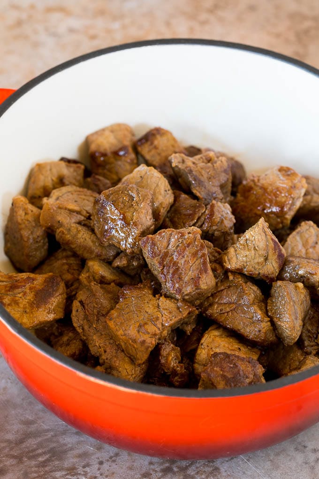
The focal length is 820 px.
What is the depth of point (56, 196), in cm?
51.5
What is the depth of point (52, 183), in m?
0.536
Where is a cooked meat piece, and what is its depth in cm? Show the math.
Position in the image: (100, 332)
Opposite edges: (84, 288), (124, 379)
Apparent span = sqrt((124 - 84)**2 + (379 - 288)**2) = 99 px
Actual span ~ 5.6 cm
Depth = focal length * actual span / apparent span = 820 * 5.6 / 99 = 46.4 cm
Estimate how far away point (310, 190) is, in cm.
55.8
